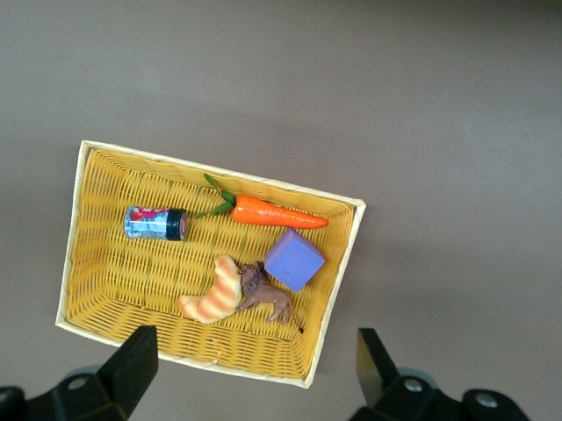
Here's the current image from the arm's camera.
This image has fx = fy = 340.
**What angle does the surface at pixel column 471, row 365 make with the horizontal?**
~0°.

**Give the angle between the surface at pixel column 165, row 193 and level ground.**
~1°.

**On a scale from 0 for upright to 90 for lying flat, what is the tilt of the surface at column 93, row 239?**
~18°.

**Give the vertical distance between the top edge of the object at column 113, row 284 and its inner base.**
~0.064 m.

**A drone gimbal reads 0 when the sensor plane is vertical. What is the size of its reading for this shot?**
~82°.

